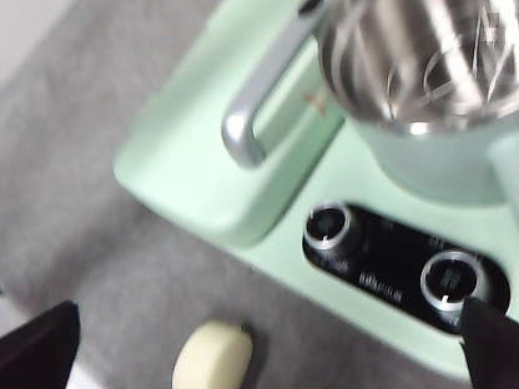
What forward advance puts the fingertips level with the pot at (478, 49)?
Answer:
8.8 in
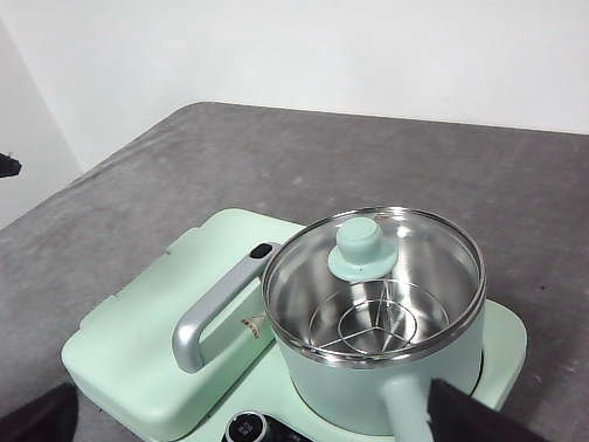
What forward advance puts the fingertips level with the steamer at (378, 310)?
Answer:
10.1 in
